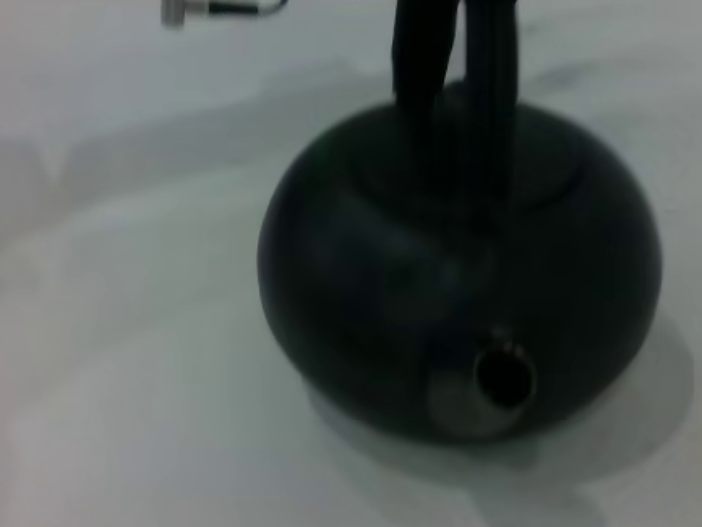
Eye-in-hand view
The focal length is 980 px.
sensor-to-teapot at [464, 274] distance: 270 mm
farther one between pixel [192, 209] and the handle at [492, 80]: pixel [192, 209]
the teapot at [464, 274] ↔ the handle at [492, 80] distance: 54 mm
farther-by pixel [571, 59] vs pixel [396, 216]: 267 mm
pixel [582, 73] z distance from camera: 535 mm
